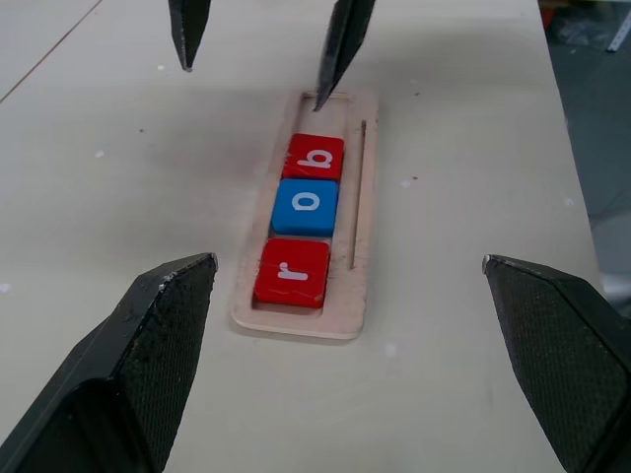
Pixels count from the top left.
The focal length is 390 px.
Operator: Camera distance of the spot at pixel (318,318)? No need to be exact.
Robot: 0.16 meters
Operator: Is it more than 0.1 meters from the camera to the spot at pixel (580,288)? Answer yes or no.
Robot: no
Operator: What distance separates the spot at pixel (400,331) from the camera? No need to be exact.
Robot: 0.16 meters
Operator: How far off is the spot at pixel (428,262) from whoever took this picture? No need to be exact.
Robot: 0.18 meters
